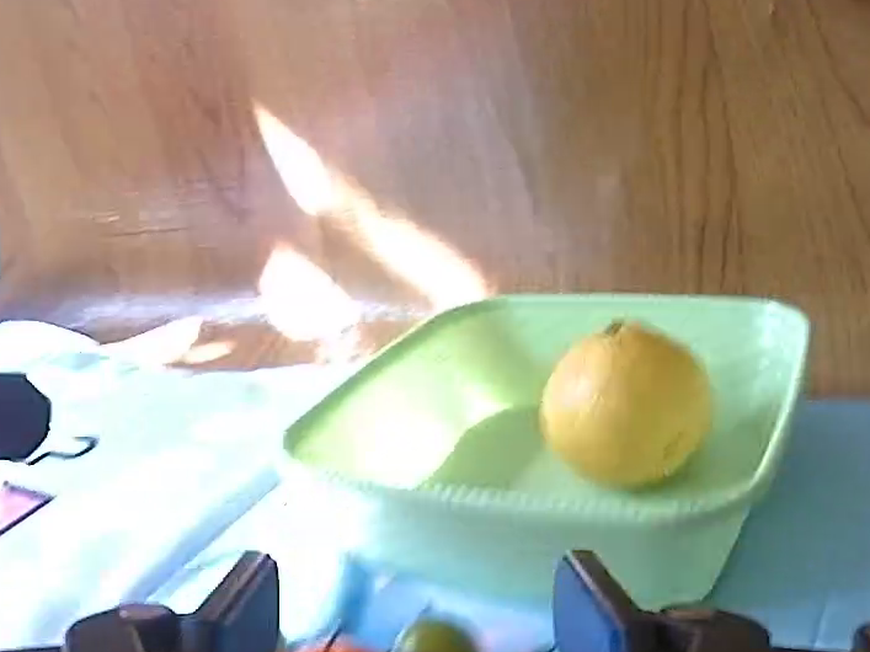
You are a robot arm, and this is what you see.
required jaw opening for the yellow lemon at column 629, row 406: 62 millimeters.
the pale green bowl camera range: 270 millimeters.
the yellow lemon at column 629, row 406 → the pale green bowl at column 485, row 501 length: 84 millimeters.
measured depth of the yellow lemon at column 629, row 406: 326 millimeters.
